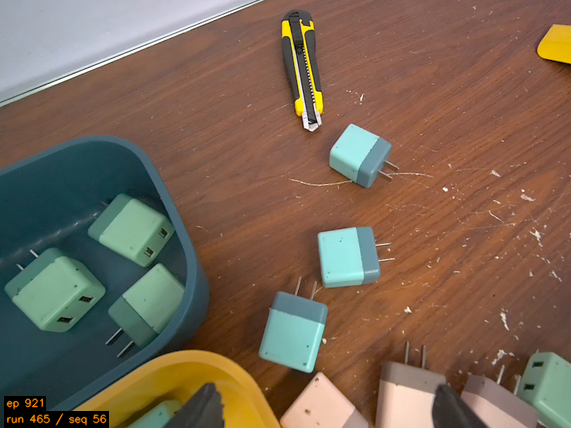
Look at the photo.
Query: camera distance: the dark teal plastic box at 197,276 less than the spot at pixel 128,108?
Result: Yes.
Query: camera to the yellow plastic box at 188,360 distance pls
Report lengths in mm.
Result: 163 mm.
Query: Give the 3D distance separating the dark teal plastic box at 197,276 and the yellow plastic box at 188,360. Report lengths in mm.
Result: 45 mm.
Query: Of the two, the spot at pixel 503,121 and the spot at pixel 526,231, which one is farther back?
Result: The spot at pixel 503,121.
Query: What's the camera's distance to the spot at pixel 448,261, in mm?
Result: 235 mm.
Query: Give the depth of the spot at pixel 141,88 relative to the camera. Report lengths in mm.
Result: 351 mm.
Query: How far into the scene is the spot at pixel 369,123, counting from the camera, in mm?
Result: 304 mm.
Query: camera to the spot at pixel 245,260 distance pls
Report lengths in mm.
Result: 252 mm.
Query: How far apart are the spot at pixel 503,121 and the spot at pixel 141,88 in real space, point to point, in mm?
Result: 407 mm.
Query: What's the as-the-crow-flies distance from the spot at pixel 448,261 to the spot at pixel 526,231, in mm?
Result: 85 mm.
